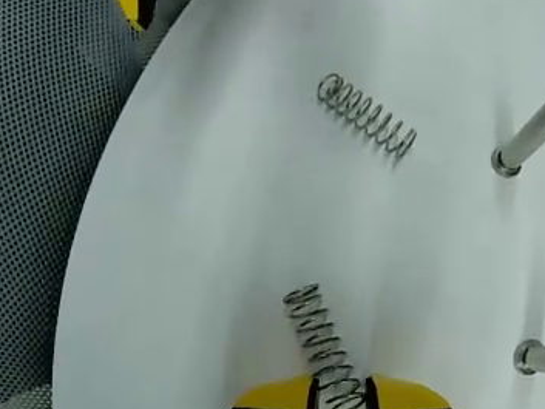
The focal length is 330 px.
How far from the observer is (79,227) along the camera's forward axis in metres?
0.16

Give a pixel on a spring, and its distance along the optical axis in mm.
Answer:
(321, 337), 121 mm

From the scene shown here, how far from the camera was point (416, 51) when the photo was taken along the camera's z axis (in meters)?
0.16

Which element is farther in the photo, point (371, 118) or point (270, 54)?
point (270, 54)

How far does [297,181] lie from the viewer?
146 millimetres

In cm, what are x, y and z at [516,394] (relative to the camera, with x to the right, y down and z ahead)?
(10.3, 8.2, 9.4)

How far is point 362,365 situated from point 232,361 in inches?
2.09

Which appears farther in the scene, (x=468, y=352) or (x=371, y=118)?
(x=371, y=118)

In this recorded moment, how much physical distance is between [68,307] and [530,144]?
23.9cm

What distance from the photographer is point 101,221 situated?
0.16 m

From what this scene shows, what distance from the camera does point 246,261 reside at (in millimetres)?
137

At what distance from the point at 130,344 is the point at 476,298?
15.7 centimetres

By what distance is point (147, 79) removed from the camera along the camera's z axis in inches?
7.45

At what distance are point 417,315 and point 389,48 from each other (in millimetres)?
146

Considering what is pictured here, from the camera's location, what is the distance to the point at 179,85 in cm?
18.1

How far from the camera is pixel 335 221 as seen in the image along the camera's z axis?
137 mm

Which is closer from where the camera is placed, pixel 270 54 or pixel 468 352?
pixel 468 352

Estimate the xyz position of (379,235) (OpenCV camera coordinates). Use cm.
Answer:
(4.4, 1.3, 13.1)
